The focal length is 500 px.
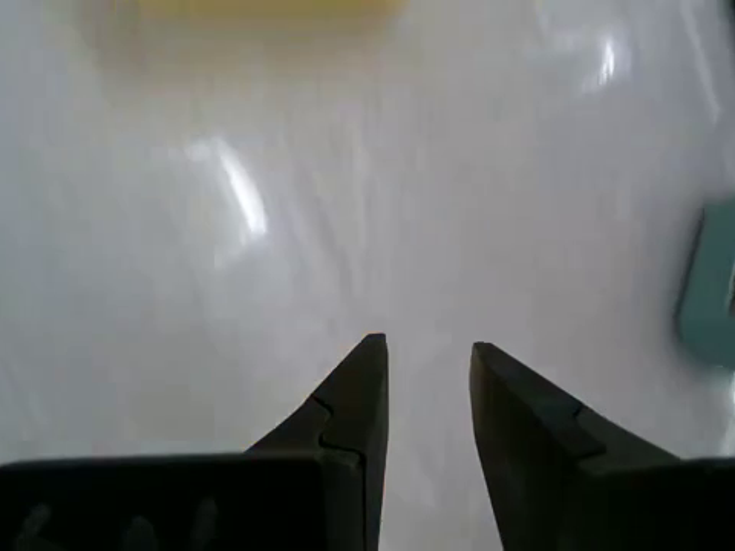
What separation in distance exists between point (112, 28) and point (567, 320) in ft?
0.907

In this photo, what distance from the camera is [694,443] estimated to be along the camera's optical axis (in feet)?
1.152

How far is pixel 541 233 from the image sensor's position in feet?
0.980

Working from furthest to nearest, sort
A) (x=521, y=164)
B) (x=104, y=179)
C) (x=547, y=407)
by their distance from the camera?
1. (x=521, y=164)
2. (x=104, y=179)
3. (x=547, y=407)

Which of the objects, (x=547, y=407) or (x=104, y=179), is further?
(x=104, y=179)

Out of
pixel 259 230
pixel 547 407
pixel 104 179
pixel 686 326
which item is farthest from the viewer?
pixel 686 326

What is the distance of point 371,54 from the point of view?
0.257m

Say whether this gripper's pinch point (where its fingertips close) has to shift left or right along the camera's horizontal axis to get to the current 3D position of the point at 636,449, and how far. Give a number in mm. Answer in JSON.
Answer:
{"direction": "right", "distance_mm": 19}

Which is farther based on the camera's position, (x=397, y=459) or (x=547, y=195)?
(x=547, y=195)

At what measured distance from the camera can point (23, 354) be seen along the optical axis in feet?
0.591

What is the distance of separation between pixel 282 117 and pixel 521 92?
6.22 inches

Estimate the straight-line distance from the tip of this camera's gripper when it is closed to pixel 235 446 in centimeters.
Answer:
13.3

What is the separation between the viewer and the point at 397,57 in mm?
265

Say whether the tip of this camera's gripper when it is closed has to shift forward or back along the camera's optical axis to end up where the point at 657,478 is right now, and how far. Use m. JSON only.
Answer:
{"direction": "back", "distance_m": 0.058}

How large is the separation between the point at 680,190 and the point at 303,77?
0.300 meters

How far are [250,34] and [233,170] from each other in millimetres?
65

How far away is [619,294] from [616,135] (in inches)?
4.46

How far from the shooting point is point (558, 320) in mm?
298

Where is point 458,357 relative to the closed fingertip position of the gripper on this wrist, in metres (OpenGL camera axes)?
(0.033, -0.024, -0.154)

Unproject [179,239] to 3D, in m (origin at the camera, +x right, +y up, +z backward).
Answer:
(-0.076, 0.015, -0.207)

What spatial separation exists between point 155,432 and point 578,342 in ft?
0.787

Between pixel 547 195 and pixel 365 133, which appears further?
pixel 547 195

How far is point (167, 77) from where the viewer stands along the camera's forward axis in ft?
0.691

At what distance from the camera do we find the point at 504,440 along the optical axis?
0.291 feet

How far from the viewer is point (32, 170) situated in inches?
7.34

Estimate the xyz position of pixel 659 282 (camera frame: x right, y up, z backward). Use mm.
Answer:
(209, -5, -344)

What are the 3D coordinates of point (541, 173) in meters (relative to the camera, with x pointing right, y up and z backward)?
(0.109, 0.063, -0.305)
